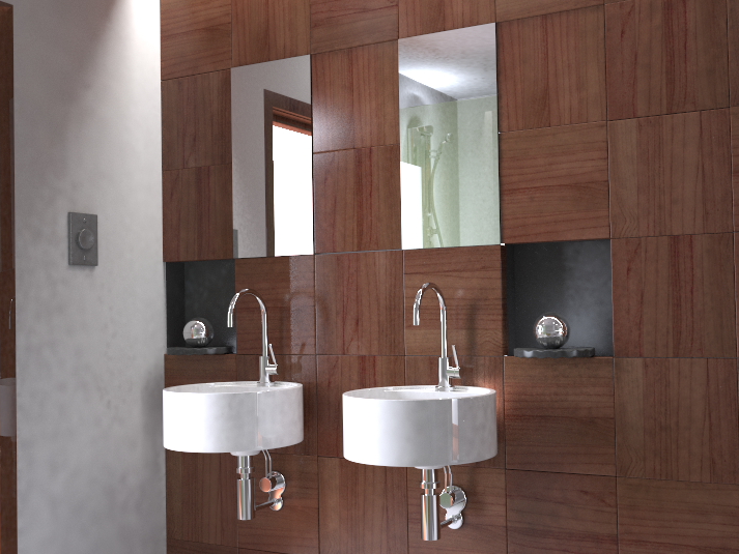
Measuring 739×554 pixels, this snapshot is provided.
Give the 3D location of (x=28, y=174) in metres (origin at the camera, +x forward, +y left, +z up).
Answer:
(2.76, 1.00, 0.30)

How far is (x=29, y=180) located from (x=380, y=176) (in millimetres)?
1035

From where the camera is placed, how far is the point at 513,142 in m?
2.59

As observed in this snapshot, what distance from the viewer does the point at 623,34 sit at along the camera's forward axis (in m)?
2.43

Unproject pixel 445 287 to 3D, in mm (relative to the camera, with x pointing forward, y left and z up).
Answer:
(2682, -222, -30)

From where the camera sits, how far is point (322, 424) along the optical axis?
2886 millimetres

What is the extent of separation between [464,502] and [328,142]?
1.18 m

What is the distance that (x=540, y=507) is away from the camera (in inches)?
99.2

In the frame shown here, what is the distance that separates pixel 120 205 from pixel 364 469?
1180mm

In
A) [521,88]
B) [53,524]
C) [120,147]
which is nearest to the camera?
[521,88]

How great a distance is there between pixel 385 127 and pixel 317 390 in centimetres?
84

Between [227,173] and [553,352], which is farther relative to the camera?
[227,173]

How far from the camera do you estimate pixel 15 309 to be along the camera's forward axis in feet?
8.86

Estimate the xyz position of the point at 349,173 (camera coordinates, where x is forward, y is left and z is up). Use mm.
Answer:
(2854, 60, 321)

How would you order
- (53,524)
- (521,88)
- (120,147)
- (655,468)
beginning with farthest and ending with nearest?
(120,147)
(53,524)
(521,88)
(655,468)

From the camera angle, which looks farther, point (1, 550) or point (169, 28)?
point (169, 28)

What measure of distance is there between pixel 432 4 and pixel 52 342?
1.52 meters

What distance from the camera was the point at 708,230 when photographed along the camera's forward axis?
2.31 metres

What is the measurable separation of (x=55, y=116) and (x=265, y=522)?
143cm

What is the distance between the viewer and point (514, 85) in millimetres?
2588

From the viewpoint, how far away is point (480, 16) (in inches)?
104

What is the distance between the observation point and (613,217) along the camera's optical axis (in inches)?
95.8
